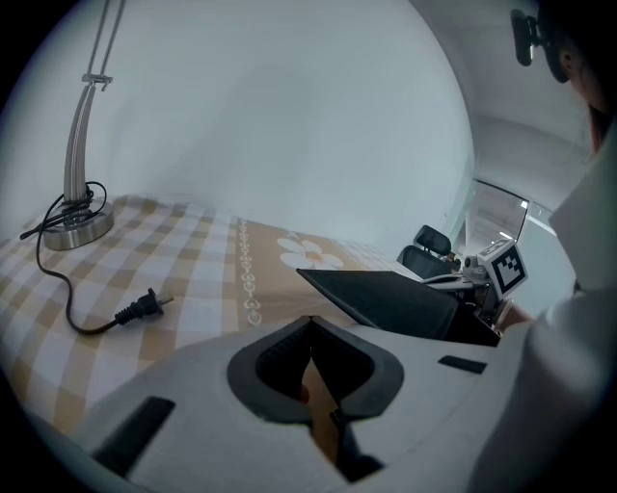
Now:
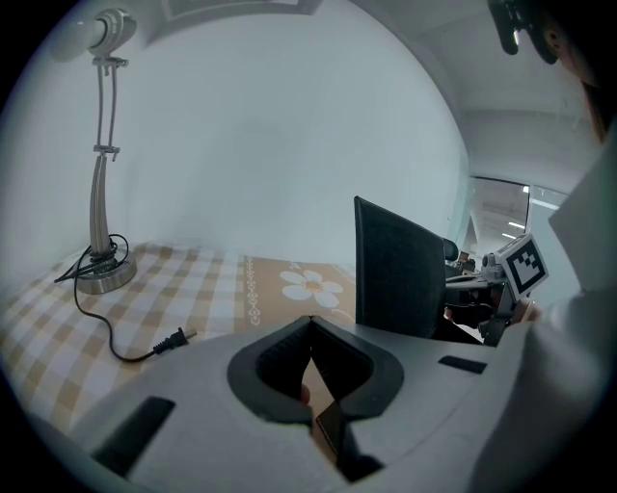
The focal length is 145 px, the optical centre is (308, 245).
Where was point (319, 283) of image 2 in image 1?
[319, 255]
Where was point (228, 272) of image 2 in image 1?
[218, 231]
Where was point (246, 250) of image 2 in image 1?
[240, 213]
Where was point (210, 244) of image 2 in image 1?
[200, 201]
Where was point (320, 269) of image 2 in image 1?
[319, 241]
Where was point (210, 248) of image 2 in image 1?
[200, 206]
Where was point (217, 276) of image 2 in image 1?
[205, 235]
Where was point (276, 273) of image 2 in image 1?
[272, 239]
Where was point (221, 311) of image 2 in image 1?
[207, 273]
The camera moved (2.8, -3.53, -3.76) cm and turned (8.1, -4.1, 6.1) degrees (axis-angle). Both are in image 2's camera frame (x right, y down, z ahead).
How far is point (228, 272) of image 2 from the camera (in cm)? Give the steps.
Match in image 1: (218, 231)
Lens distortion: too large to triangulate
Estimated depth ≈ 33.4 cm
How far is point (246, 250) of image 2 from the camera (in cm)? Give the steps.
Match in image 1: (240, 213)
Lens distortion: small
Without the rotation = (240, 213) rotated by (-8.1, 4.1, -6.1) degrees = (252, 241)
Parallax in y = 241 - 250 = -9 px, too small to triangulate
Estimated depth ≈ 44.7 cm
